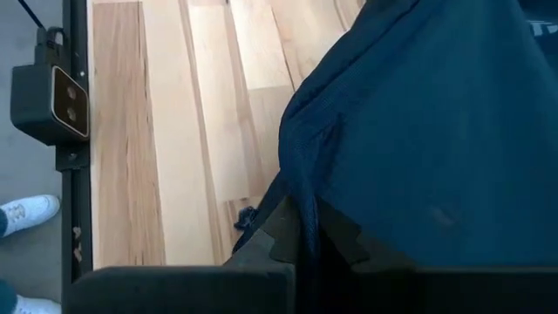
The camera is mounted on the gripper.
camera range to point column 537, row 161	19.8cm
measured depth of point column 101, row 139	23.7cm
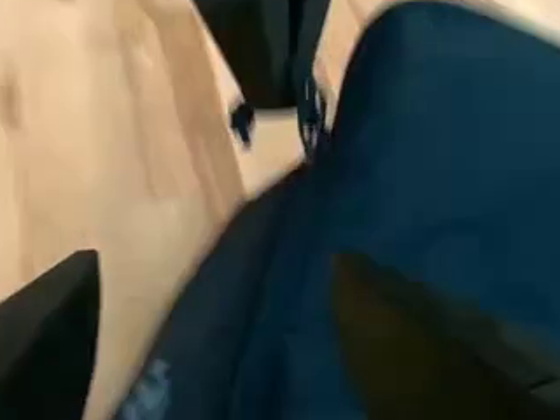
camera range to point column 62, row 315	7.3cm
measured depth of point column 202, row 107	37.8cm
